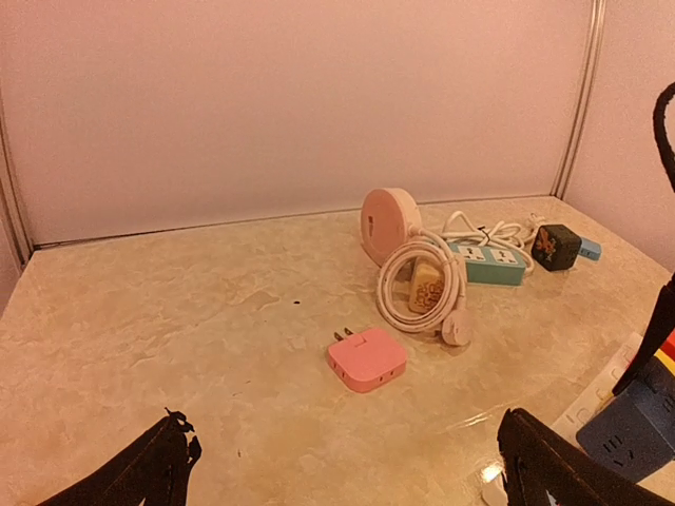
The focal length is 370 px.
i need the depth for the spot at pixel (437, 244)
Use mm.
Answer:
389 millimetres.
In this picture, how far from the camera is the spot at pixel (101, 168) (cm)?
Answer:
46.4 centimetres.
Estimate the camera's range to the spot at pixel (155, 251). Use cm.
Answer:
47.3 centimetres.
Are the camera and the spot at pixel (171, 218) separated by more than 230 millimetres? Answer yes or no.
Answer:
Yes.
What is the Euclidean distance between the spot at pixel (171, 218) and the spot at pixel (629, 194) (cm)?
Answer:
98.0 centimetres.
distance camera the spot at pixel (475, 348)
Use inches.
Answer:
14.5 inches.
